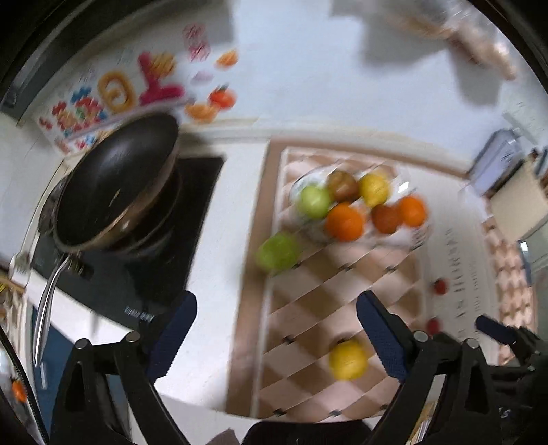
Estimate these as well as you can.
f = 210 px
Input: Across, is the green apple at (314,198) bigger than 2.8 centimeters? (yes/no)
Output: yes
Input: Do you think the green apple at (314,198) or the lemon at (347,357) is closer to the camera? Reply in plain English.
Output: I'd say the lemon.
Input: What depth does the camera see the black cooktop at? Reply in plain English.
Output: Around 31.0 centimeters.
